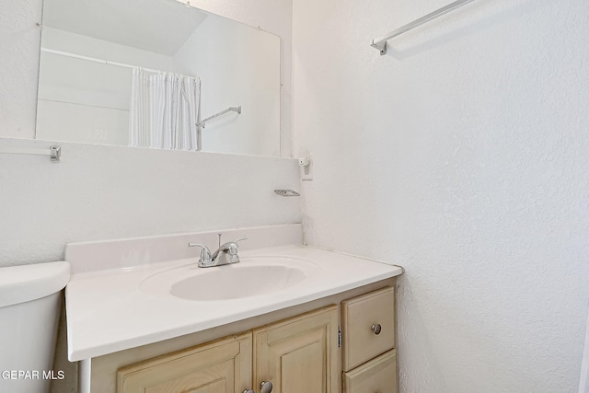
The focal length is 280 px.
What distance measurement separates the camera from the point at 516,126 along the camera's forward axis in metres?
0.73

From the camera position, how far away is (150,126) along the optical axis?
3.59 feet

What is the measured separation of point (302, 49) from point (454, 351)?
141cm

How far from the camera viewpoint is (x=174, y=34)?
1187 millimetres

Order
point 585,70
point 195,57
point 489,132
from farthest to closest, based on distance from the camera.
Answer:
point 195,57 > point 489,132 > point 585,70

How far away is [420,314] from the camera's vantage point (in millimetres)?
943

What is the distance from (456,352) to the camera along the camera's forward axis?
850 millimetres

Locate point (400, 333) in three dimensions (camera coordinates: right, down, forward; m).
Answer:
(0.37, 0.48, 0.99)

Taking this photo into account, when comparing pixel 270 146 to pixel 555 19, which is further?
pixel 270 146

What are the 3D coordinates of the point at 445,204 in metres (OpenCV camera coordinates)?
(0.47, 0.03, 0.88)

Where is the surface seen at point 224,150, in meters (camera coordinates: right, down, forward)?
(-0.31, -0.20, 1.26)

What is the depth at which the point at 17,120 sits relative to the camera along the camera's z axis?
2.90 ft

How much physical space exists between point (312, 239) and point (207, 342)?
0.81m

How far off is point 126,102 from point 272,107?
66 centimetres

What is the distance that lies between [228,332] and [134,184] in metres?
0.67

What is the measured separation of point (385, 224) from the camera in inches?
41.3

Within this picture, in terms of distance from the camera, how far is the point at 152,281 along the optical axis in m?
0.88

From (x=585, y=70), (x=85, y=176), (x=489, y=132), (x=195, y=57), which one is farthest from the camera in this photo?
(x=195, y=57)

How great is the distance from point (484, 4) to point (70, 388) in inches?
65.2

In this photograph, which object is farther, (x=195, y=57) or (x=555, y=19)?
(x=195, y=57)

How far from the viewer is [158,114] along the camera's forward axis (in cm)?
112

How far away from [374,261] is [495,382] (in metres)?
0.47

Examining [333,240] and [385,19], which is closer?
[385,19]
